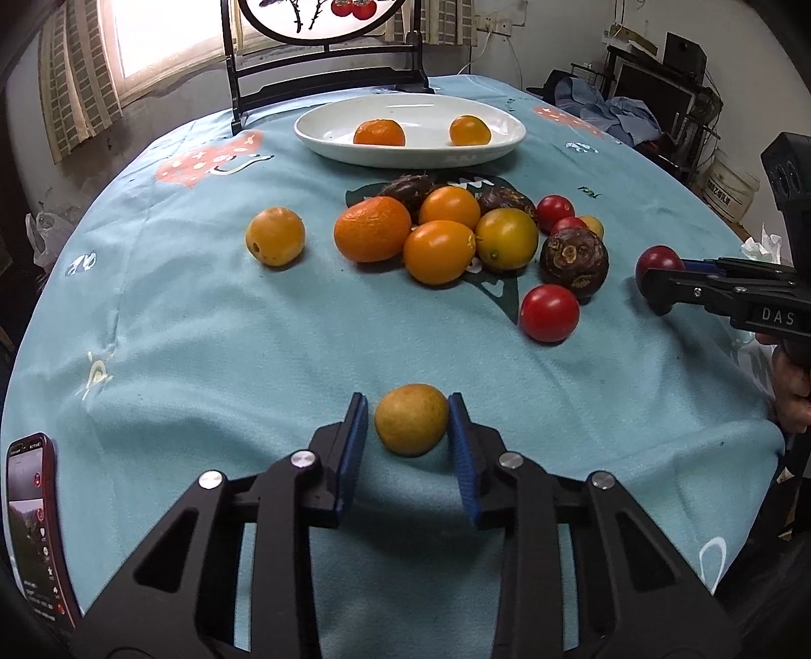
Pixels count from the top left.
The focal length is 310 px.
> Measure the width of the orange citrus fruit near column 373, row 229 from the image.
About 4 cm.
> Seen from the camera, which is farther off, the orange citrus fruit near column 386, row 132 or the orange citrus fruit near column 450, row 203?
The orange citrus fruit near column 386, row 132.
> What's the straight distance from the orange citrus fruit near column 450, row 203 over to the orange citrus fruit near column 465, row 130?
About 15 cm.
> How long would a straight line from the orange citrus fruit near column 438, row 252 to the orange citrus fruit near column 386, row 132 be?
About 15 cm.
